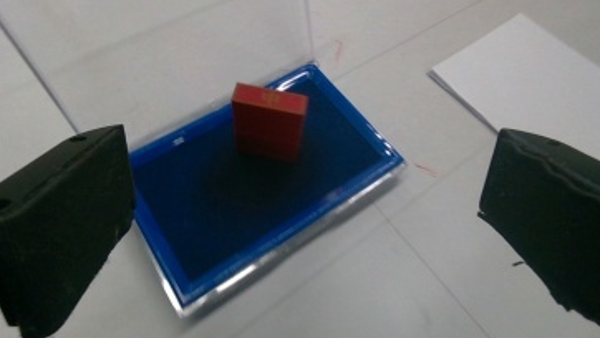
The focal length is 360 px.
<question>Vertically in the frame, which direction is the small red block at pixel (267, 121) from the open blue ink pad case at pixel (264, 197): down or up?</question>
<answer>up</answer>
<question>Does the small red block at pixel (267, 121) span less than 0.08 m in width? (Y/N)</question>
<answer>Y</answer>
